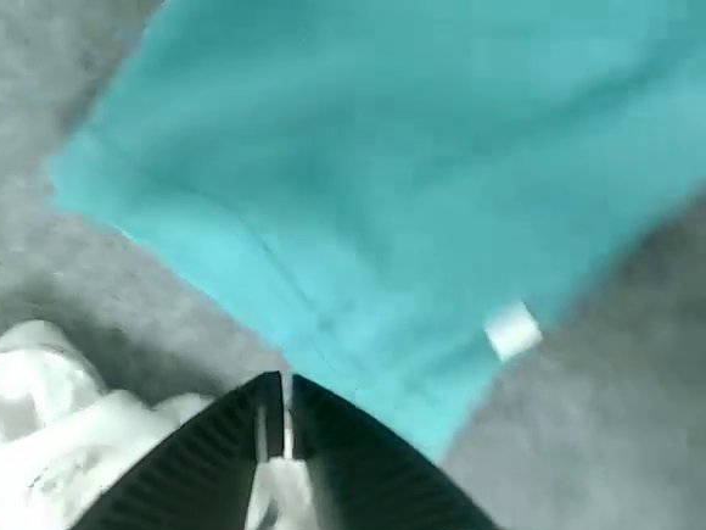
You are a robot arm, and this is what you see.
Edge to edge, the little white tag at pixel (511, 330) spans 0.016 metres.
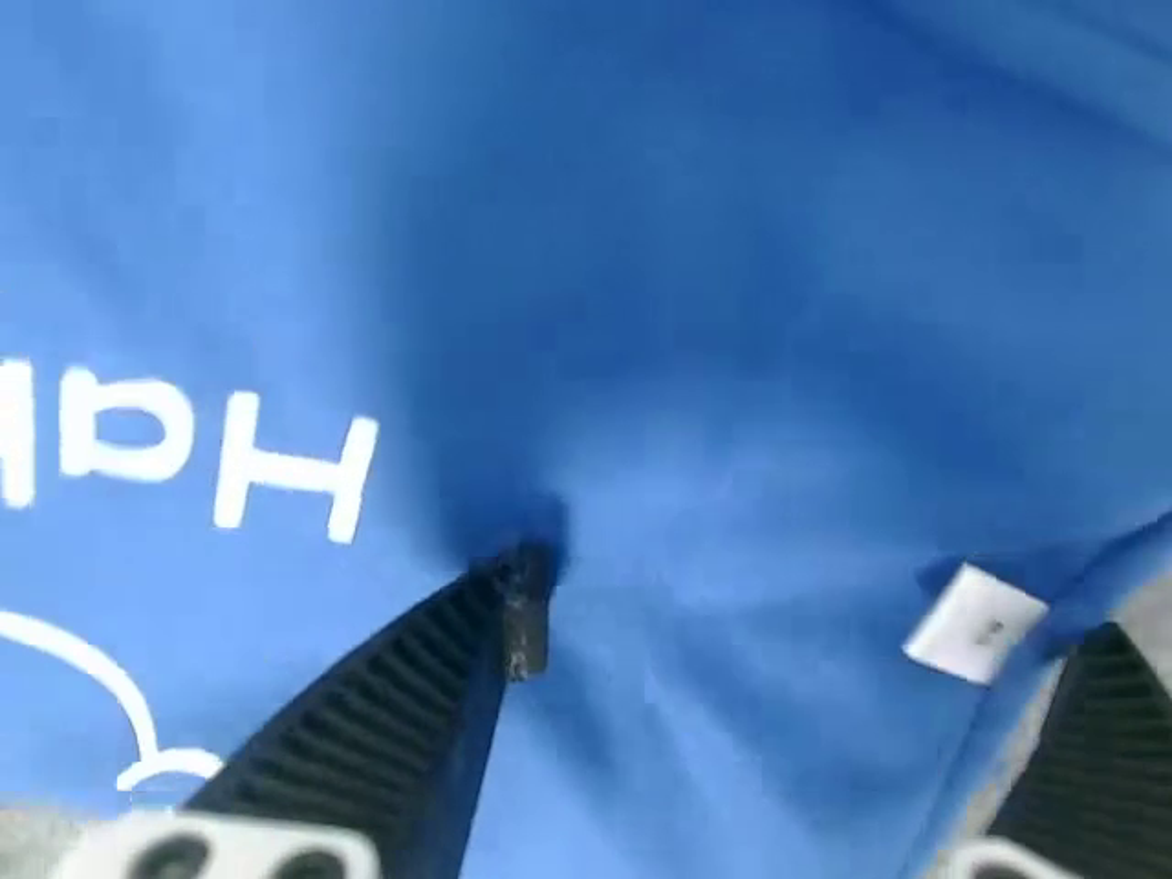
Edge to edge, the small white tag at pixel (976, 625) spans 0.016 metres.
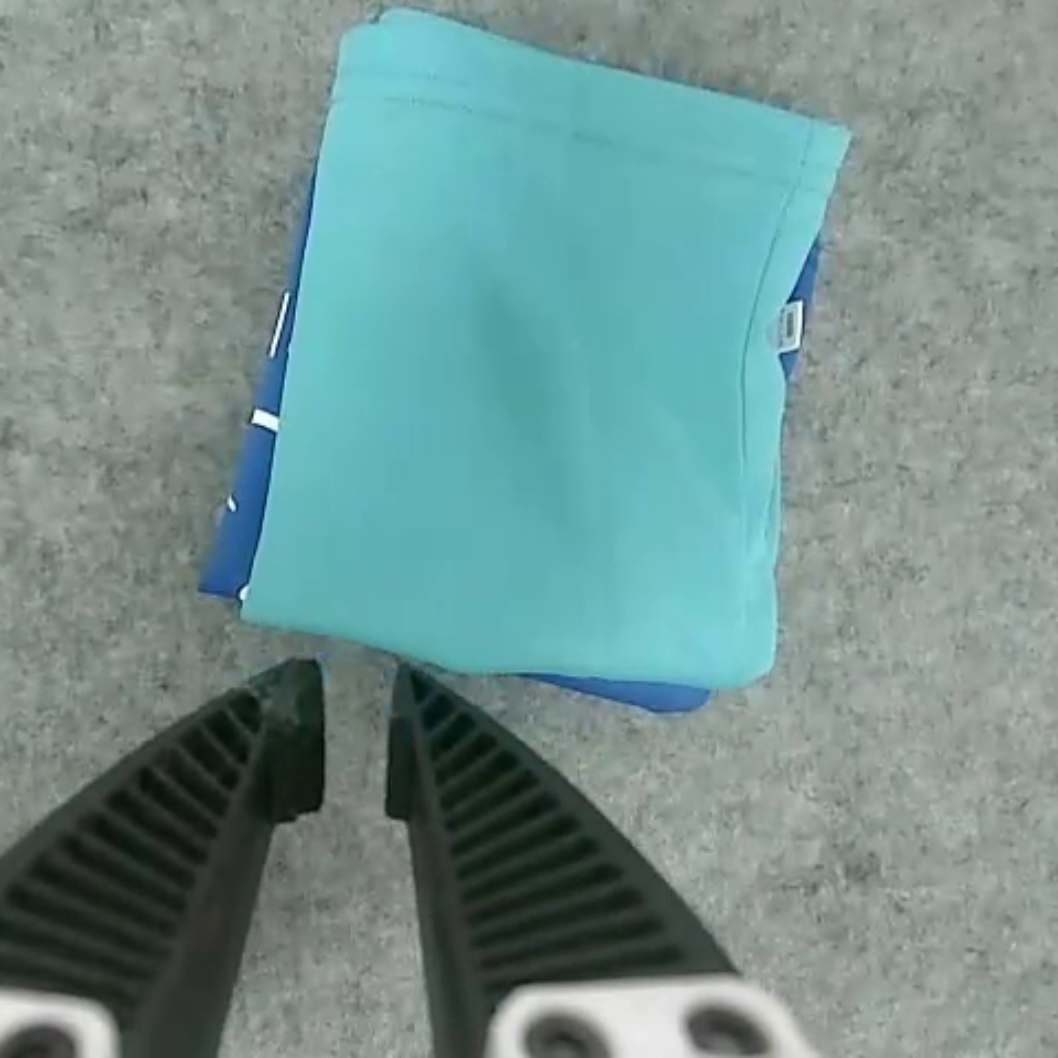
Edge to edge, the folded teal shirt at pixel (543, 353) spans 0.143 metres.
